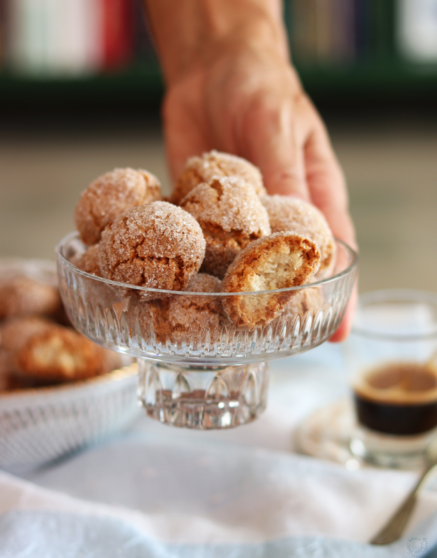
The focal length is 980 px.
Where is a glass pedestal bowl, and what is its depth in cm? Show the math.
Location: (202, 336)
Opposite edges: (72, 322), (325, 340)
Span in the image = √((325 - 72)² + (340 - 322)²) = 254 px
Real span ≈ 10.1 cm
Depth = focal length × real span / span in the image = 980 × 10.1 / 254 = 39.0 cm
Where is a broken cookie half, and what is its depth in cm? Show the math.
Location: (267, 276)
Opposite edges: (228, 316), (308, 238)
Span in the image = √((308 - 228)² + (316 - 238)²) = 112 px
Real span ≈ 4.3 cm
Depth = focal length × real span / span in the image = 980 × 4.3 / 112 = 37.6 cm
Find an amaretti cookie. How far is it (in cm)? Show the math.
Location: (153, 247)
Opposite edges: (98, 252), (204, 241)
Span in the image = √((204 - 98)² + (252 - 241)²) = 107 px
Real span ≈ 4.2 cm
Depth = focal length × real span / span in the image = 980 × 4.2 / 107 = 38.5 cm
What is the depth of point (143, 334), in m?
0.38
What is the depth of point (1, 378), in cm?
55.0
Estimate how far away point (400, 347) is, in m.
0.55
